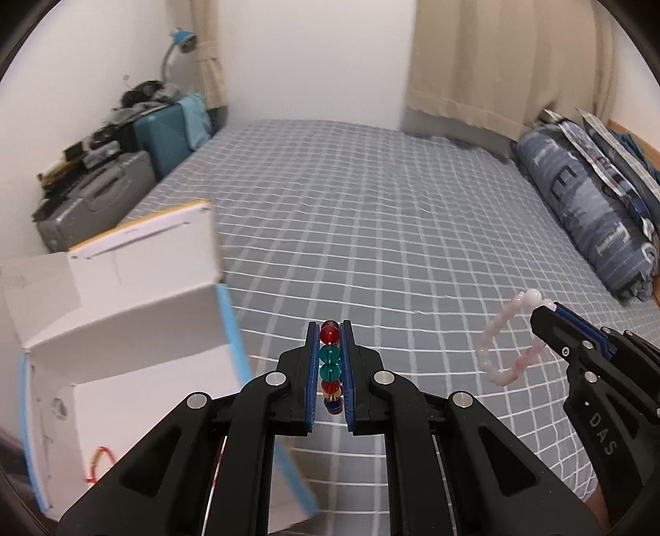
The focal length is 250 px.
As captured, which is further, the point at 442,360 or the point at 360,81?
the point at 360,81

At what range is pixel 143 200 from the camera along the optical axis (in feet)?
2.048

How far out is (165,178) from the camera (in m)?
0.712

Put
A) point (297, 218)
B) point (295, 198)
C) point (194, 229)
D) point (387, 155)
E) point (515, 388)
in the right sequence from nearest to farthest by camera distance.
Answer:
point (515, 388)
point (194, 229)
point (297, 218)
point (295, 198)
point (387, 155)

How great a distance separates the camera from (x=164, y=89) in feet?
2.147

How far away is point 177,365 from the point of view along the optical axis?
28.5cm

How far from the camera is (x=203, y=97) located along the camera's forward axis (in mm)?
818

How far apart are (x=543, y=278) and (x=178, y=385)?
0.764m

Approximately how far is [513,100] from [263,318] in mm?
1194

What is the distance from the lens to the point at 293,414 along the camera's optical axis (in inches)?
2.46

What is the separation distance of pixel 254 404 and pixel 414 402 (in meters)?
0.045

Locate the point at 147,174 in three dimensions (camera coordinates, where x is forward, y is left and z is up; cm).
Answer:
(67.5, 63.3, 33.7)

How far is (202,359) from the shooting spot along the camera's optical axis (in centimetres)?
29.6

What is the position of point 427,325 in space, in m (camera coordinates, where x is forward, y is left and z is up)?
(0.367, -0.154, -0.084)

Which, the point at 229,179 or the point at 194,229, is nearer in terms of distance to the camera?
the point at 194,229

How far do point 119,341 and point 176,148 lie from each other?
0.861 metres

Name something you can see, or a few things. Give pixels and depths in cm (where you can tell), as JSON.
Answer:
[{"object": "pink bracelet", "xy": [507, 338]}, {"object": "blue lamp", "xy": [182, 41]}, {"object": "bed", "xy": [392, 231], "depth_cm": 54.8}, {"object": "open white box", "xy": [124, 363], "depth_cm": 24.5}]

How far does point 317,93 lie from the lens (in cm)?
93.0
